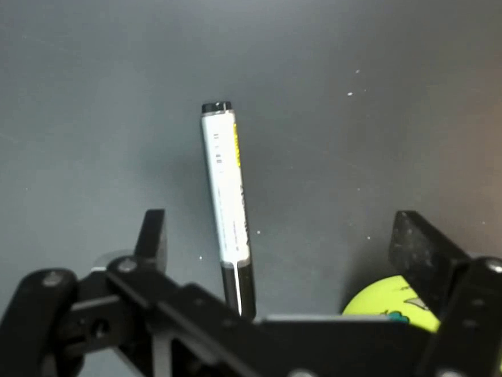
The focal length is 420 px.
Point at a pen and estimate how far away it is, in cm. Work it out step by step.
Pixel: (217, 113)
Endpoints: (214, 212), (245, 208)
Apparent size = sqrt((245 - 214)^2 + (212 - 208)^2) = 31 px
Real size ≈ 1.8 cm
Distance from the camera = focal length * real size / apparent size = 420 * 1.8 / 31 = 24.4 cm
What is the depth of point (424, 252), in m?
0.137
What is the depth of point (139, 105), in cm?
24.6
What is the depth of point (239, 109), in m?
0.244
